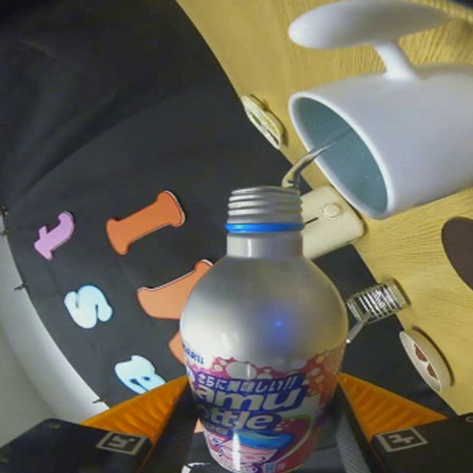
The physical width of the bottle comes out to 2.4 inches.
